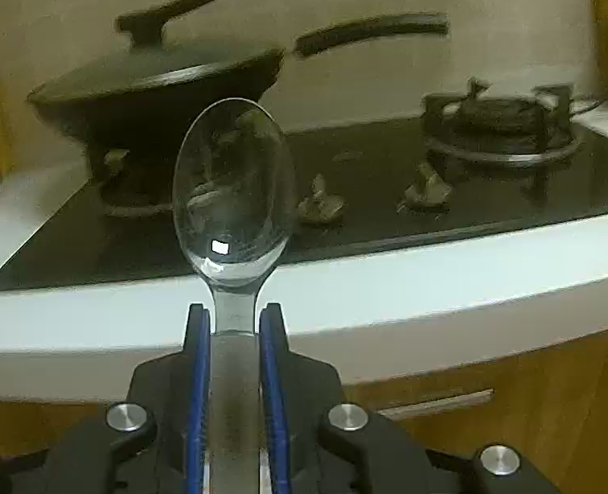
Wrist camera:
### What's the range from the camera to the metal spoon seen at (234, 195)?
141 millimetres, roughly.

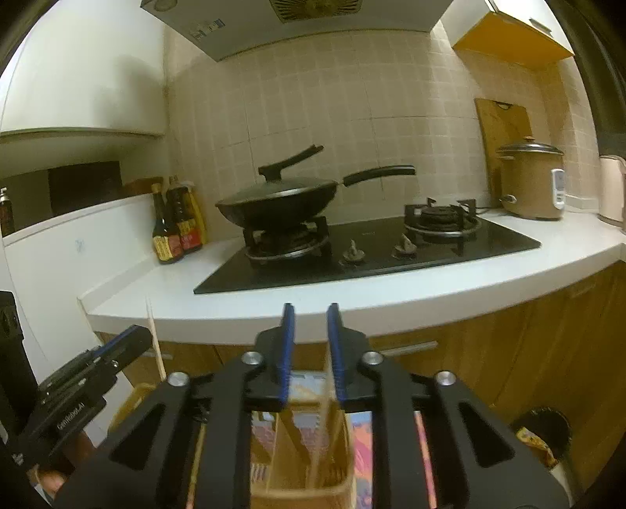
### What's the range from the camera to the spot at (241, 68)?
710 millimetres, roughly.

